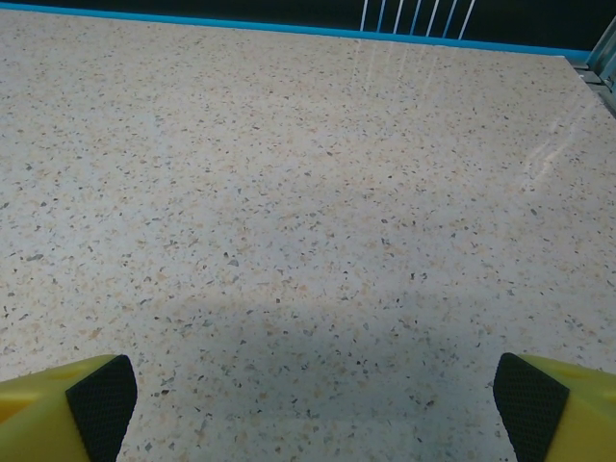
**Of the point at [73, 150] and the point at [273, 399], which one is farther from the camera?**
The point at [73, 150]

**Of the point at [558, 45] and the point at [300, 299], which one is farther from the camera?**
The point at [558, 45]

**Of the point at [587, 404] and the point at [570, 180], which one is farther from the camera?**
The point at [570, 180]

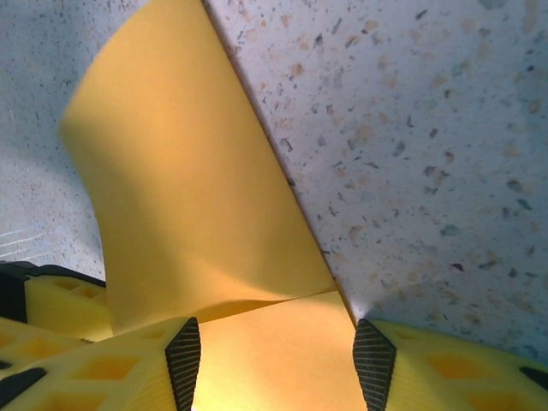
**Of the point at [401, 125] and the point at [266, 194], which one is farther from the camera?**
The point at [266, 194]

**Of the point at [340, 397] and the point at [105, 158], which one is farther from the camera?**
The point at [105, 158]

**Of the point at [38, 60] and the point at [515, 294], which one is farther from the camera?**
The point at [38, 60]

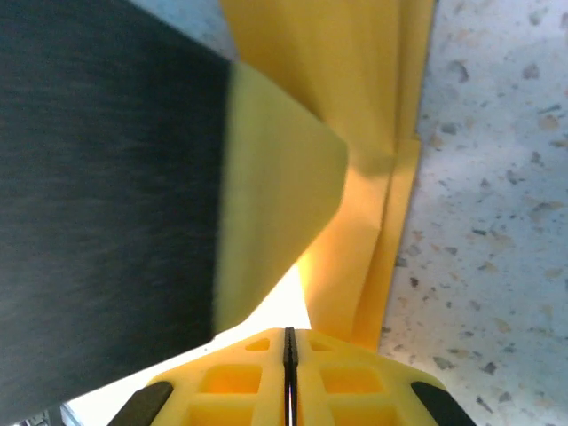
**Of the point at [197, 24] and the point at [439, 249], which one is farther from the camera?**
The point at [197, 24]

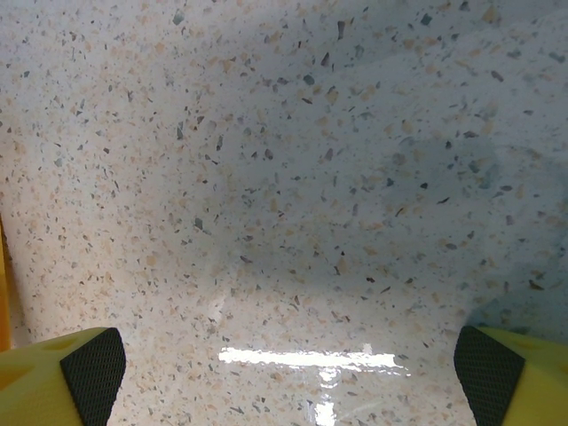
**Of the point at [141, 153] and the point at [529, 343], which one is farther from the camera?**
The point at [141, 153]

